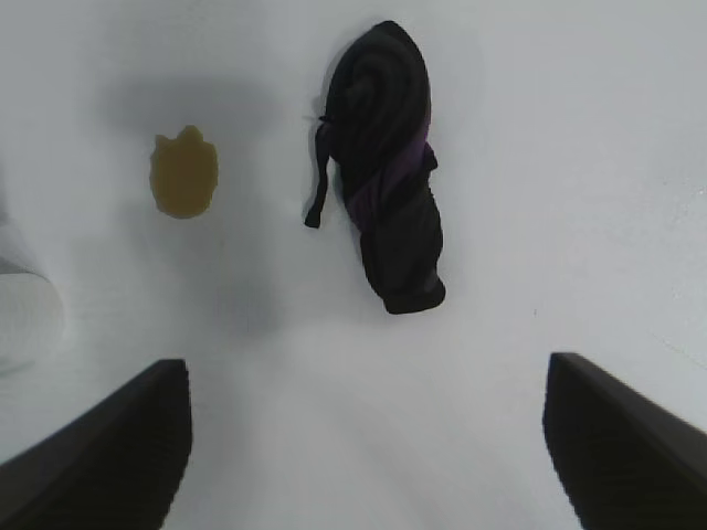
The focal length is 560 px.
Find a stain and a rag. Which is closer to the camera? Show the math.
Stain: pixel (183, 172), depth ≈ 29.8 cm
Rag: pixel (390, 188), depth ≈ 24.9 cm
Compare the depths: 24.9 < 29.8
Answer: rag
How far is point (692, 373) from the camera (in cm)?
24.1
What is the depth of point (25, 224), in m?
0.320
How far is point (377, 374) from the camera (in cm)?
27.3
